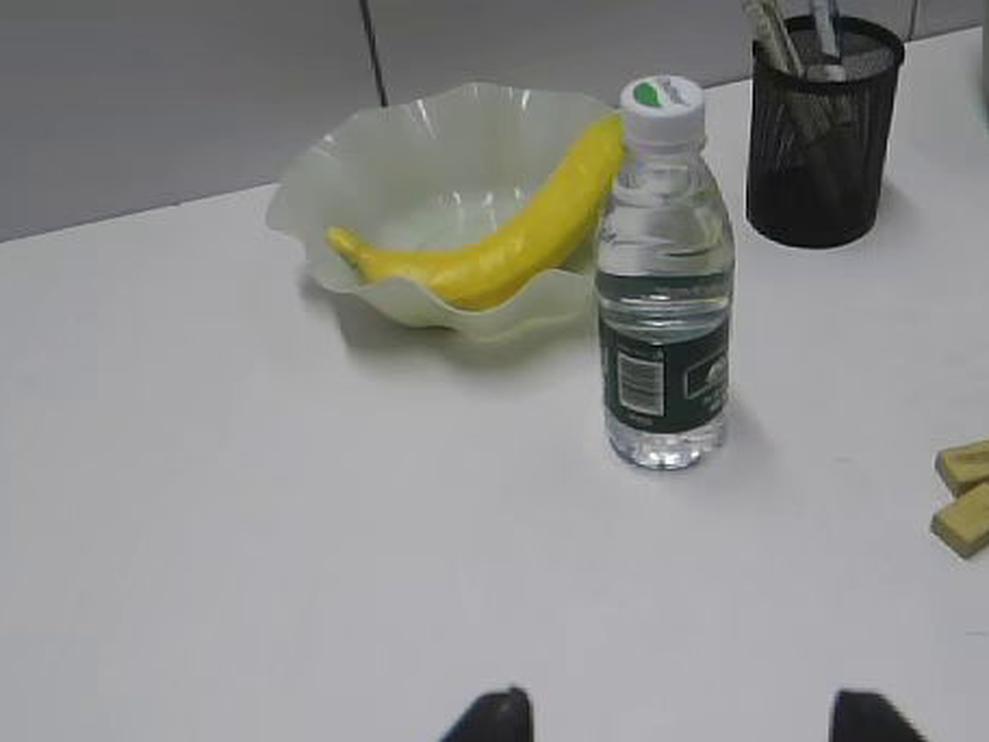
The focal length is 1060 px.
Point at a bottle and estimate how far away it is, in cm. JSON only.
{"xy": [664, 254], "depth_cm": 41.5}
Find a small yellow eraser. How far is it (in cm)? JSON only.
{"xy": [983, 515], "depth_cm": 45.8}
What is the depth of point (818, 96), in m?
0.557
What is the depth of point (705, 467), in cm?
49.5
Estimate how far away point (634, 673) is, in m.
0.417
